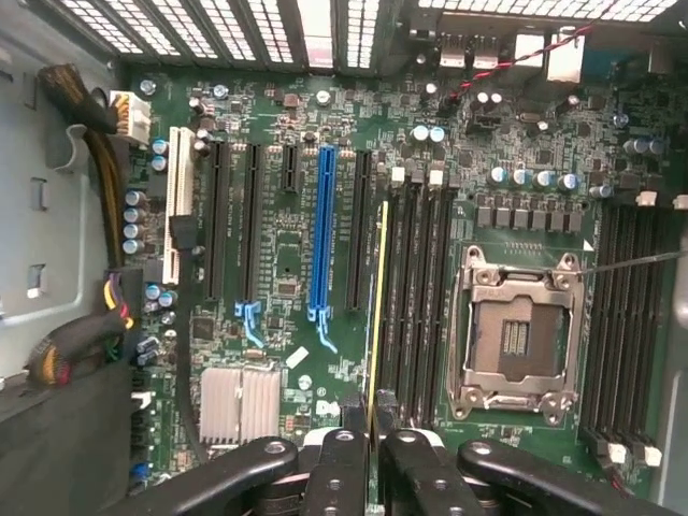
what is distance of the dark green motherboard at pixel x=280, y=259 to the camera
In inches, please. 9.7 inches
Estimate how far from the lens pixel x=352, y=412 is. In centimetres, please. 12.9 centimetres
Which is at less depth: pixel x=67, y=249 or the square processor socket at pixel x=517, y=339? Pixel x=67, y=249
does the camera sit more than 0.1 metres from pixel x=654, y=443 Yep
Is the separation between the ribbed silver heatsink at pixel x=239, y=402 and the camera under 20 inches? Yep
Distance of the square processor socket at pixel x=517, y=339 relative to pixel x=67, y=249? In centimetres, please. 24.7 centimetres
